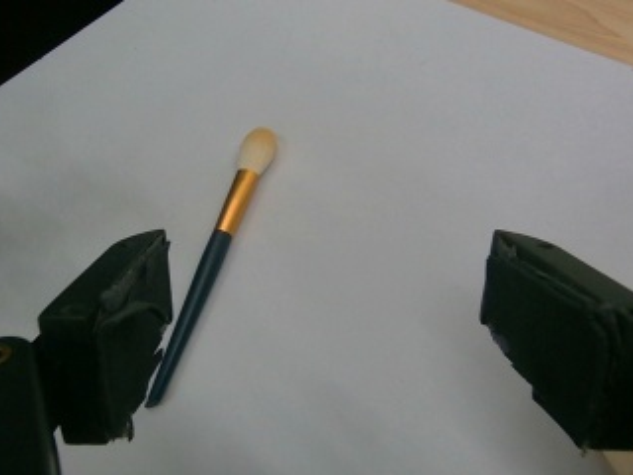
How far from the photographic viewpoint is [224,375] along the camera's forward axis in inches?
8.92

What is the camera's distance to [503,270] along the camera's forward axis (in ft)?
0.29

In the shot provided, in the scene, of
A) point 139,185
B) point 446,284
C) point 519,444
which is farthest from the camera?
point 139,185

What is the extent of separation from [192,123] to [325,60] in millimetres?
113

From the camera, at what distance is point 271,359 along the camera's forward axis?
8.98 inches

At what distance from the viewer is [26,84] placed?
36.0 centimetres

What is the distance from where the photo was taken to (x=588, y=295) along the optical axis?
0.239ft

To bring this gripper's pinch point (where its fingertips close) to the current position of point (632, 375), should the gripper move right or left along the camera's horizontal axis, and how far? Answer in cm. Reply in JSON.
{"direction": "right", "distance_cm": 4.7}

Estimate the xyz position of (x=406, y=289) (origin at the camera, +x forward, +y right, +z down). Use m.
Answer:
(0.238, 0.049, 0.029)

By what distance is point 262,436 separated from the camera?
21.1cm

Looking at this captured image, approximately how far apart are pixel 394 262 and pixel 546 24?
253 millimetres

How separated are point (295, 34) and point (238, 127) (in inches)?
4.10

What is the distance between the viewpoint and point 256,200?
0.906ft

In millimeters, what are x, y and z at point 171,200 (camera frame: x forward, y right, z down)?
(283, -98, -25)

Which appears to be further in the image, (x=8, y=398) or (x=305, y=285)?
(x=305, y=285)

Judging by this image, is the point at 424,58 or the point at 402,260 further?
the point at 424,58

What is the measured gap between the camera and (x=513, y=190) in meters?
0.26

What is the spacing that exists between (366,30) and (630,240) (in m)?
0.23

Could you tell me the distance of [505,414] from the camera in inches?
8.05

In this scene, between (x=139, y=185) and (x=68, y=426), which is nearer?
(x=68, y=426)

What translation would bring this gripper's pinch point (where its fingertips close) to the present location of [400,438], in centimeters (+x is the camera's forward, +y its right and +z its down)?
(9.1, 3.8, 8.8)

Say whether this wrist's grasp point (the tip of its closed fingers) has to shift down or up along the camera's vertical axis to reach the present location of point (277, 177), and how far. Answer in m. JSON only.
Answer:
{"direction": "up", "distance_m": 0.046}

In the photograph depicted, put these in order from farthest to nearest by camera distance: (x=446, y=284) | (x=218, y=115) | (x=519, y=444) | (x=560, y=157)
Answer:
(x=218, y=115), (x=560, y=157), (x=446, y=284), (x=519, y=444)

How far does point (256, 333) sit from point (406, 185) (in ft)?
0.42

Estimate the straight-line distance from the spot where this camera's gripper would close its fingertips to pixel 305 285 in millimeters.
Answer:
135

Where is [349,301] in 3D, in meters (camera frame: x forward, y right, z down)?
(0.238, 0.018, 0.035)

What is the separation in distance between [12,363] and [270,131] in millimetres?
247
